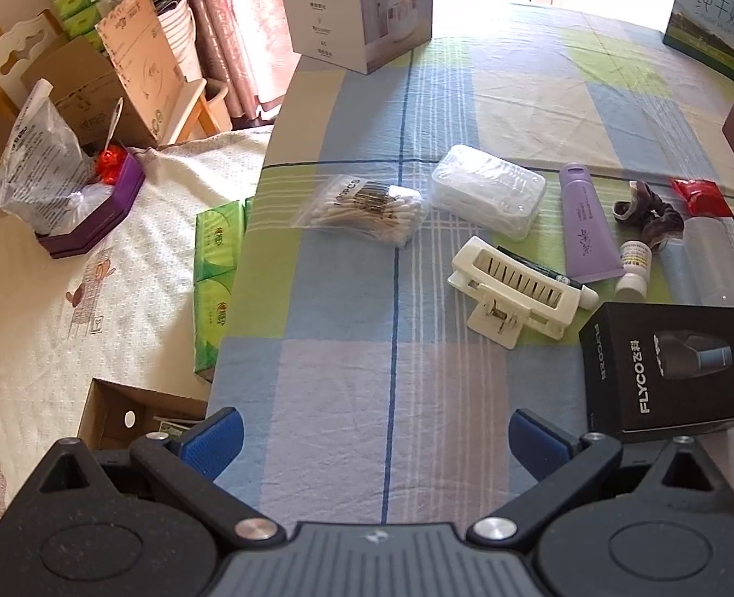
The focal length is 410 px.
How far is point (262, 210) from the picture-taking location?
1.116 feet

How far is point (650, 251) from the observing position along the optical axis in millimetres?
257

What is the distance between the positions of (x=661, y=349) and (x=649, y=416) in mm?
42

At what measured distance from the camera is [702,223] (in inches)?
10.16

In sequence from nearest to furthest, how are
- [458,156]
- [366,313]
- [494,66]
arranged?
[366,313]
[458,156]
[494,66]

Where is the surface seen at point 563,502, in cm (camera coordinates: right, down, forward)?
(3.8, 3.9, 6.5)

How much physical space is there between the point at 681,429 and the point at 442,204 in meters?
0.24

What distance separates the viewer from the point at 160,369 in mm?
582

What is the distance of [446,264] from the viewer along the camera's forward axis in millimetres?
295

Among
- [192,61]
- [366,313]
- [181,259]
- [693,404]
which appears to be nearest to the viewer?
[693,404]

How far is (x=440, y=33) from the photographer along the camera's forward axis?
47.9 centimetres

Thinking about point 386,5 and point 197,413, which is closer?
point 386,5

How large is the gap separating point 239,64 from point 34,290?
1179 millimetres

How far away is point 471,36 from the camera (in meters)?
0.47

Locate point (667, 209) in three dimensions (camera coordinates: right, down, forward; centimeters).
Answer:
(24.9, -7.6, 26.6)

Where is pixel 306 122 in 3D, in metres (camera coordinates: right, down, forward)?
(-0.063, -0.184, 0.395)

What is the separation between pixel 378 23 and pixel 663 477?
1.553ft

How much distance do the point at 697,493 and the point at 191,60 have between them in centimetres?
165.2

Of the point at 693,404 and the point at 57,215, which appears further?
the point at 57,215

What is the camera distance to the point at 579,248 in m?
0.28

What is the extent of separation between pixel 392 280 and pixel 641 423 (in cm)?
19.2

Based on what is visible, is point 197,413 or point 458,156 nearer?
point 458,156

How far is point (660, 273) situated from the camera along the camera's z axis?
27.2 centimetres
